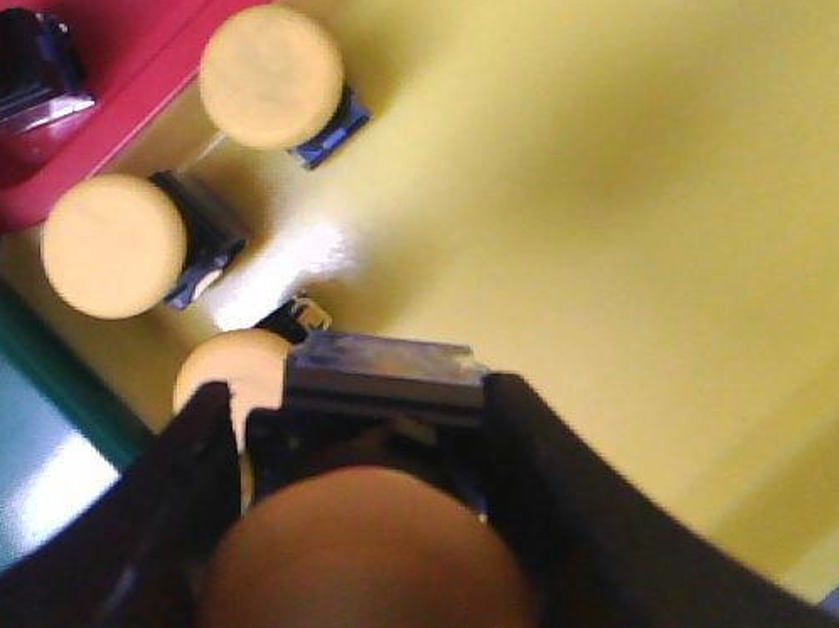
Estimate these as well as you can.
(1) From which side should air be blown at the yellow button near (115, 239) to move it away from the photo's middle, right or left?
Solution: right
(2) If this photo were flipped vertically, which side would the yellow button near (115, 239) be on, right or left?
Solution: left
